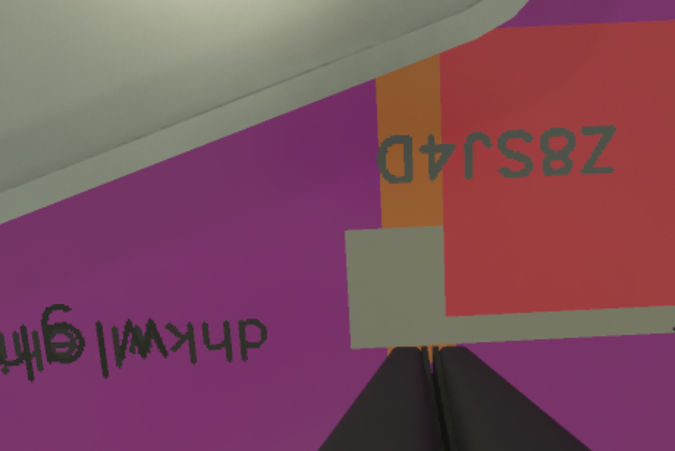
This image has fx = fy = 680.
If I want the fingers aimed exactly at the point at <451, 72>, how do I shift them without going forward in cm? Format: JSON Positive means right and down. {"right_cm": 1.0, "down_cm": -4.5}
Should the arm shift up or down, in the image from its camera, to be aimed at the point at <298, 432>? Format: JSON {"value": "down"}
State the distance between the gripper fingertips and the point at <269, 347>. Answer in cm. Format: JSON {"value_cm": 7.6}
Give the lateral move that would center the gripper on the point at <298, 432>. Answer in cm. Format: JSON Positive means right. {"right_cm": -2.9}
Robot, how far forward along the gripper's axis is the point at <451, 72> from your fingertips in cm? Format: JSON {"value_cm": 6.2}
